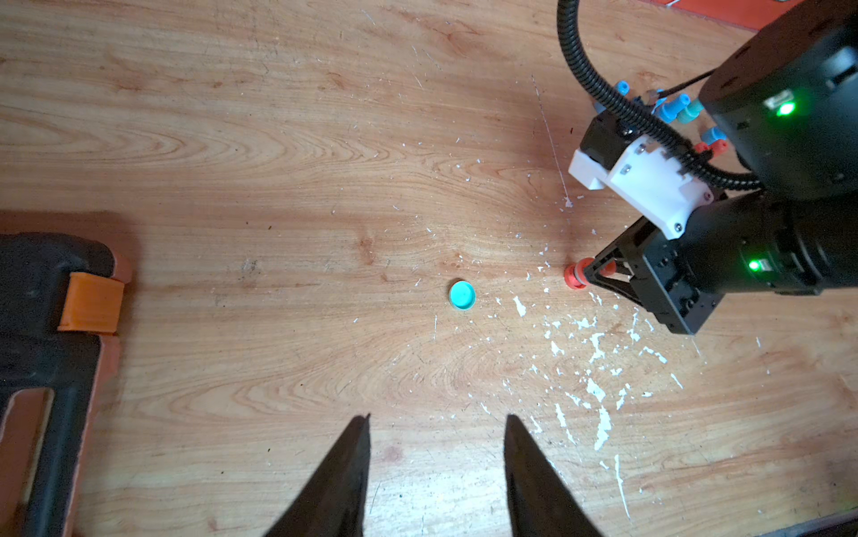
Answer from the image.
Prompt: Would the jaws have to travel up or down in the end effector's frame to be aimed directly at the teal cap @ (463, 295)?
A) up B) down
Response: B)

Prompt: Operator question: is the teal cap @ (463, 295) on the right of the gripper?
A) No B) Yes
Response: B)

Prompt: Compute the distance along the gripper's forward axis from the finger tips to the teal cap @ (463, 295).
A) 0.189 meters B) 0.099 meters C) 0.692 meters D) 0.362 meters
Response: A)

